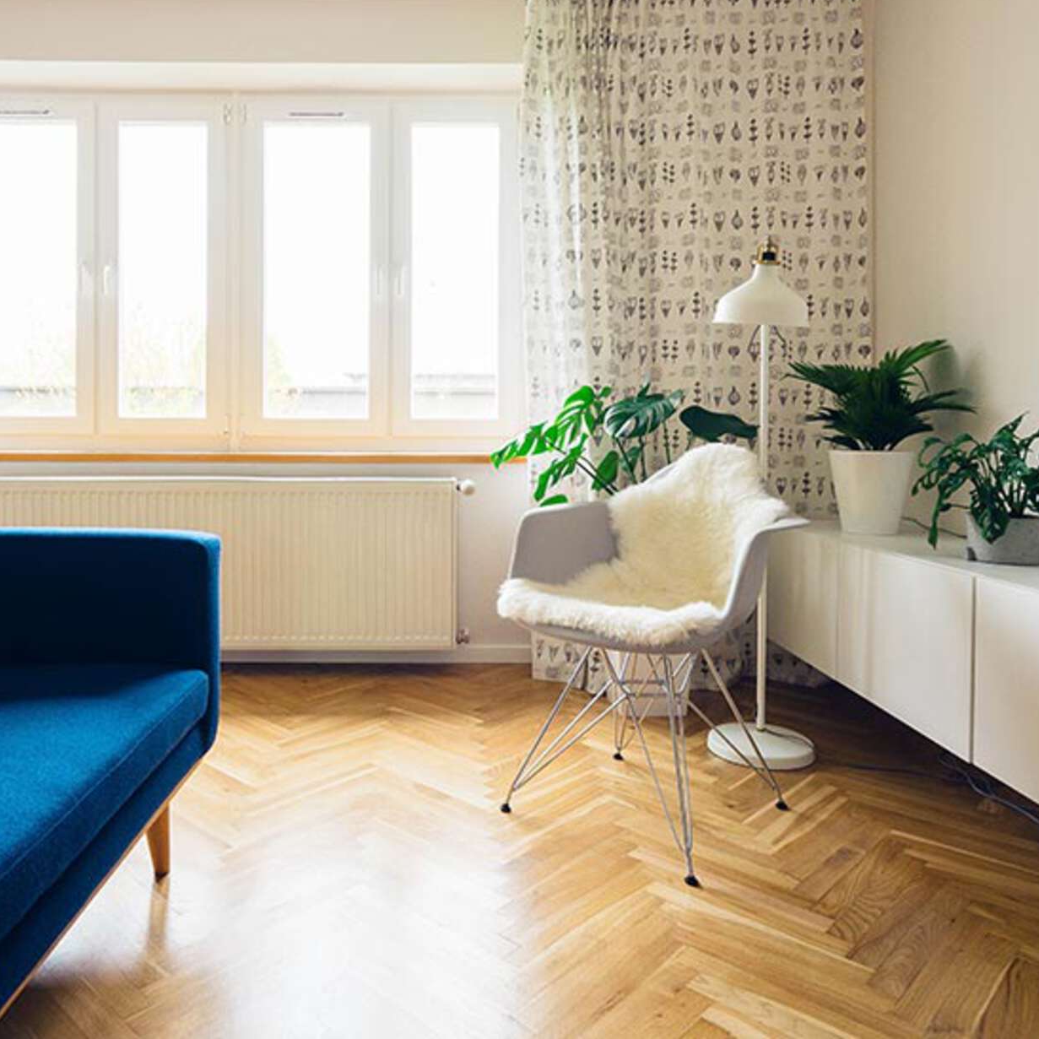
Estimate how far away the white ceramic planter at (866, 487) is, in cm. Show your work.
Edges: (829, 460), (915, 460)
Actual span ~ 24.7 cm
Span in the image = 915 - 829 = 86 px
Focal length ~ 810 px
Depth = focal length * actual span / span in the image = 810 * 24.7 / 86 = 232.6 cm
